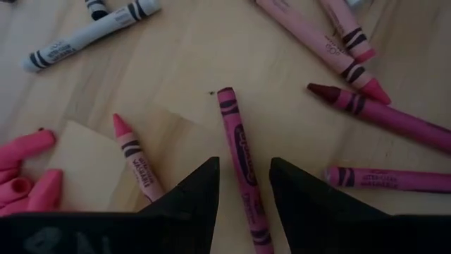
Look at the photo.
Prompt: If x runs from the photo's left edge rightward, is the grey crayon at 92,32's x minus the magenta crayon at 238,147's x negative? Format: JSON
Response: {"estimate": "yes"}

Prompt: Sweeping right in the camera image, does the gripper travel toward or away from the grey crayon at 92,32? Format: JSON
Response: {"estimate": "away from"}

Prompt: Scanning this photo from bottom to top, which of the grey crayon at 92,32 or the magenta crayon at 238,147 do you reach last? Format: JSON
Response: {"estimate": "the grey crayon"}

